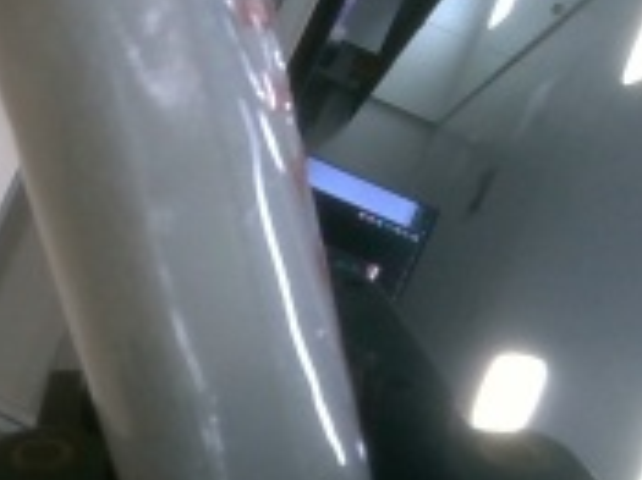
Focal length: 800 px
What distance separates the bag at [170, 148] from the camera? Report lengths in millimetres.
64

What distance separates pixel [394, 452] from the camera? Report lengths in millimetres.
79

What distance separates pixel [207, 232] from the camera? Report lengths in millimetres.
66

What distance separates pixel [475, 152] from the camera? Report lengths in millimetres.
3029

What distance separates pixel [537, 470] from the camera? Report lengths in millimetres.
74

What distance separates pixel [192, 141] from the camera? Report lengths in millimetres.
65

